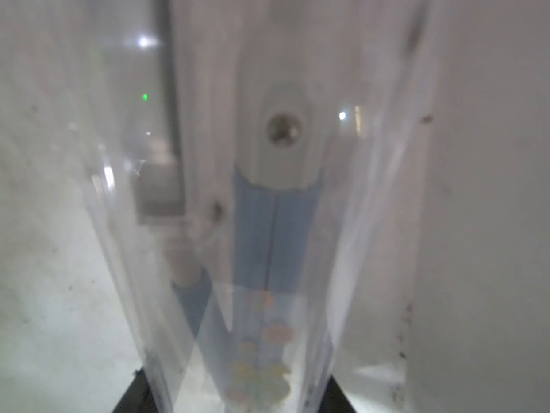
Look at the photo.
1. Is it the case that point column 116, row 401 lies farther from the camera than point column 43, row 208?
Yes
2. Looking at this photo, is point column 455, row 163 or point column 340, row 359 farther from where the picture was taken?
Point column 340, row 359
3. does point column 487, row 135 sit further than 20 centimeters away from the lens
No
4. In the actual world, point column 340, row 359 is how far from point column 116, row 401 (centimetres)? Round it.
12 centimeters
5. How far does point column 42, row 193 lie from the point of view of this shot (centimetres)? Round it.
9 centimeters
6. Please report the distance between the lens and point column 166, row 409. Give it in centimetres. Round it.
8 centimeters
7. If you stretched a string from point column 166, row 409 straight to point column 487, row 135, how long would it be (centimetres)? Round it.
10 centimeters
